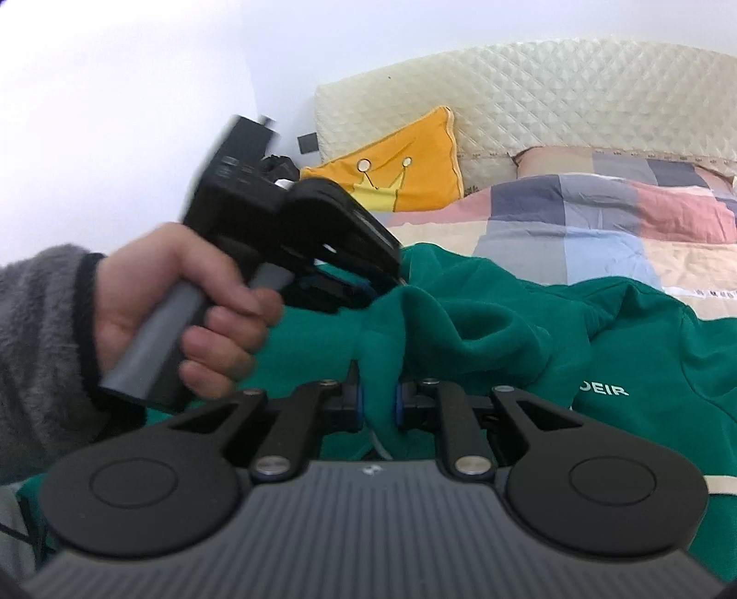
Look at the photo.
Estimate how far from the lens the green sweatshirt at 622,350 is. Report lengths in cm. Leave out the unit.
26.8

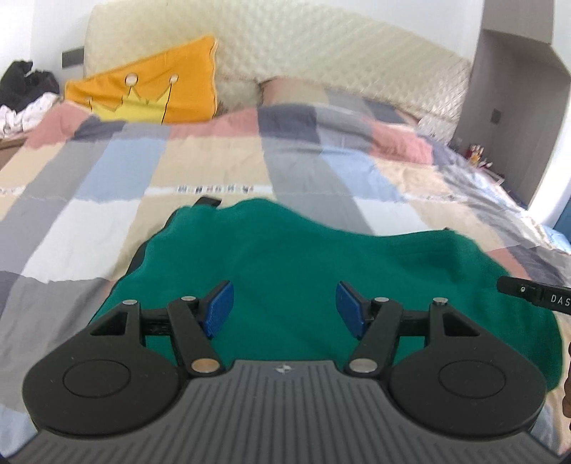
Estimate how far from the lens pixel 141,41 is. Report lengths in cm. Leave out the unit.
74.9

